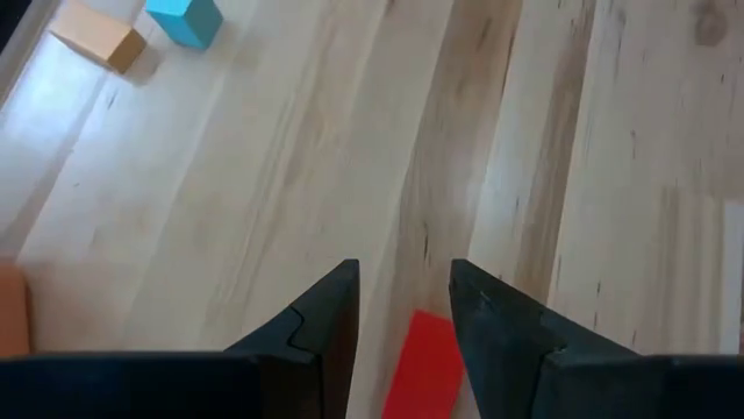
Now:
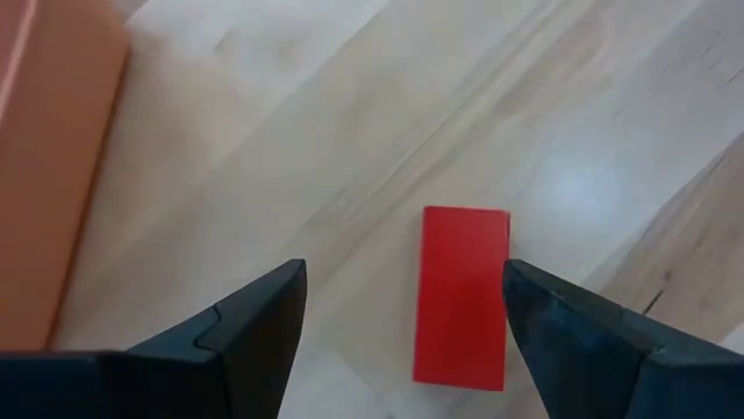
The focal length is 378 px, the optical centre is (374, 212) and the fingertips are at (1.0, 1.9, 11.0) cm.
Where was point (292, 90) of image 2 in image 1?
[155, 244]
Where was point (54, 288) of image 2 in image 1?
out of view
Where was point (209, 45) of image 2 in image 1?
[85, 247]
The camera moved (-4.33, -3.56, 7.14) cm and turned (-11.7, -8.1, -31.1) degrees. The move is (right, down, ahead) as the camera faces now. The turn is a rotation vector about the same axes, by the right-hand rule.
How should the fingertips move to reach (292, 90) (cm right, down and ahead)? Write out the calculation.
Match in image 1: (155, 244)
Lens distortion: small
Without the rotation = (155, 244) rotated by (11.7, 8.1, 31.1) degrees = (248, 70)
Disparity in x = 248 − 292 = -44 px
Pixels from centre = 248 − 374 = -126 px
Depth = (focal length × move right − pixels from centre × move ahead) ÷ disparity = (378 × (-4.33) − (-126) × 7.14) ÷ (-44) = (-1636.74 − (-899.64)) ÷ (-44) = -737.1 ÷ (-44) = 16.8 cm
Right of the camera = (x − centre x) × depth ÷ focal length = (292 − 374) × 16.8 ÷ 378 = -3.6 cm
Down from the camera = (y − centre y) × depth ÷ focal length = (90 − 212) × 16.8 ÷ 378 = -5.4 cm
From the fingertips = (right, down, depth) − fingertips = (-3.6, -5.4, 16.8) − (1.0, 1.9, 11.0) = (-4.6, -7.3, 5.8) cm
Is that point where the fingertips would close? no
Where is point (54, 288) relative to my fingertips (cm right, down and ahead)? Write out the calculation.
Match in image 1: out of view, so can't triangulate
Estimated depth ≈ 15.2 cm
Right of the camera ≈ -13.1 cm
Down from the camera ≈ 3.1 cm
From the fingertips = (right, down, depth) − fingertips = (-13.1, 3.1, 15.2) − (1.0, 1.9, 11.0) = (-14.1, 1.2, 4.2) cm
Is that point where the fingertips would close? no
